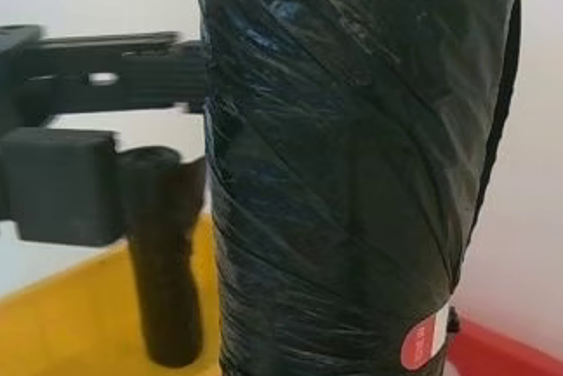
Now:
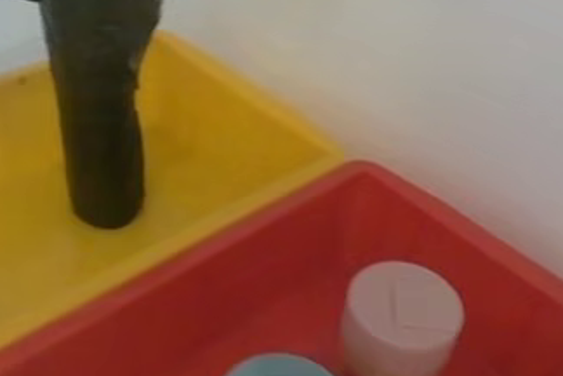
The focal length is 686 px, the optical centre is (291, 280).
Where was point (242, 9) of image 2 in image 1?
hidden
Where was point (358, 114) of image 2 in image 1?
hidden
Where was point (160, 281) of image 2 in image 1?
out of view
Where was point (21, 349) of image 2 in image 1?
out of view
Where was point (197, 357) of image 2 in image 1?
out of view
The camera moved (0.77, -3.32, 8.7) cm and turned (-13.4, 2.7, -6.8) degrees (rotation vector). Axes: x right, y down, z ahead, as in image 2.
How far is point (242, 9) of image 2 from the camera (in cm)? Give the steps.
Same point in image 1: hidden, so can't triangulate
Depth by eye: about 47.7 cm
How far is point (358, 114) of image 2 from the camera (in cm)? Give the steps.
Same point in image 1: hidden, so can't triangulate
Depth by eye: about 44.4 cm
